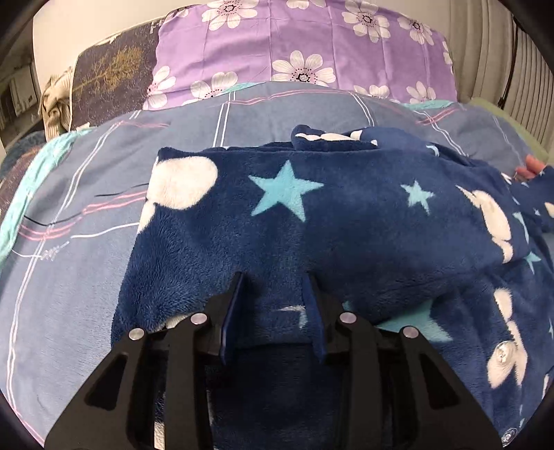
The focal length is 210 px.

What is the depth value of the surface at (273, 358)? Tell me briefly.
Approximately 9.0 cm.

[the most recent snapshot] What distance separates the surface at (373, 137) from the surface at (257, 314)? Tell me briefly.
It's about 27.1 cm.

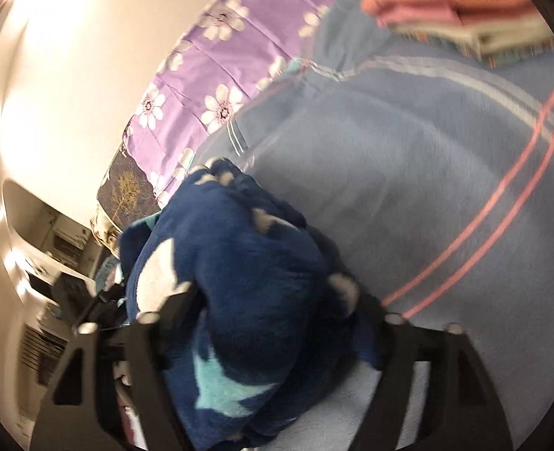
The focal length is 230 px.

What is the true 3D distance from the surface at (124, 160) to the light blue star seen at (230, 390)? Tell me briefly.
roughly 145.4 cm

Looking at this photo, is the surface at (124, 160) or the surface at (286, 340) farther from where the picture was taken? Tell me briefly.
That's the surface at (124, 160).

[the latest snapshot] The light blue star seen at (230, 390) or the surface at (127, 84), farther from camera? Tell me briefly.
The more distant is the surface at (127, 84).

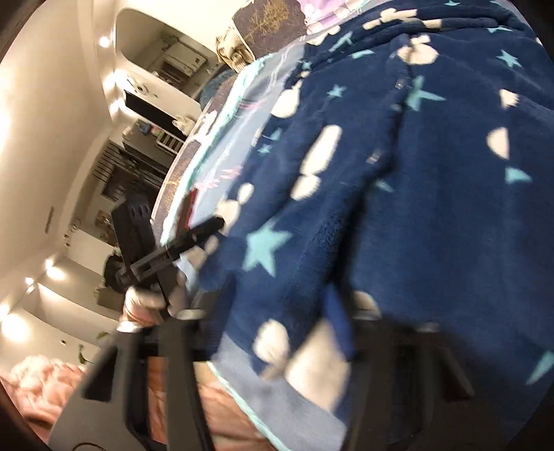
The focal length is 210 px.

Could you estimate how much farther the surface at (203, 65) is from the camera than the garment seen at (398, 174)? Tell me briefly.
Estimated 294.2 cm.

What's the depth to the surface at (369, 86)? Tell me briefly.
18.5 cm.

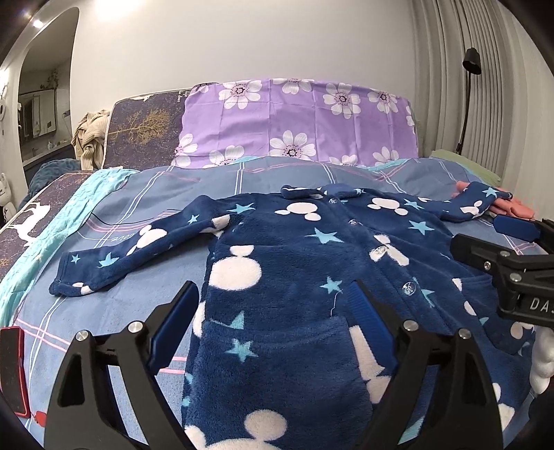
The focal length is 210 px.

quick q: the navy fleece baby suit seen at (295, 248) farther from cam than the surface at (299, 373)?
yes

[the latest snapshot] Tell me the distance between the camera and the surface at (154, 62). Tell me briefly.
90.7 cm or so.

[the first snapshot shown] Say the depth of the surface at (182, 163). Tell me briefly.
Roughly 16.5 cm from the viewpoint.

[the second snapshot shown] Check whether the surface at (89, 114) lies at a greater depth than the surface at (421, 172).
yes

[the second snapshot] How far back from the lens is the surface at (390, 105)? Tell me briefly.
Around 15.6 cm.

